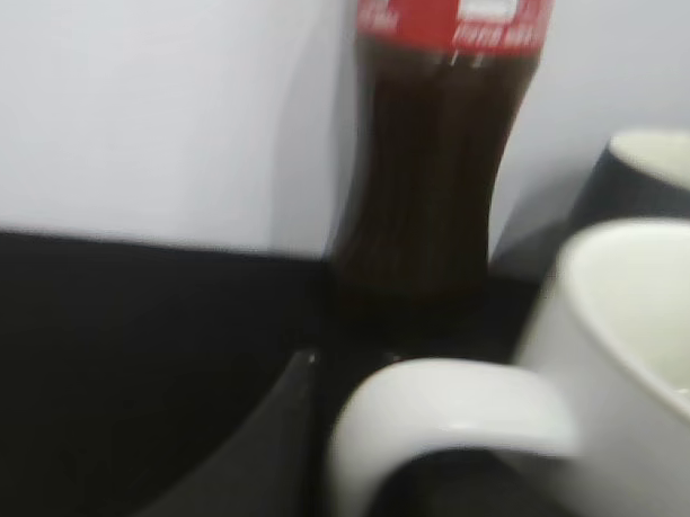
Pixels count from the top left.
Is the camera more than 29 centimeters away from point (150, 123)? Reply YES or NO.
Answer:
NO.
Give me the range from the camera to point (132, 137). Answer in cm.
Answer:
23.2 centimeters.
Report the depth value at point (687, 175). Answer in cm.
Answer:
20.0 centimeters.
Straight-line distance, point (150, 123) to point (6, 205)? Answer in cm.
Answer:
7.8 centimeters.
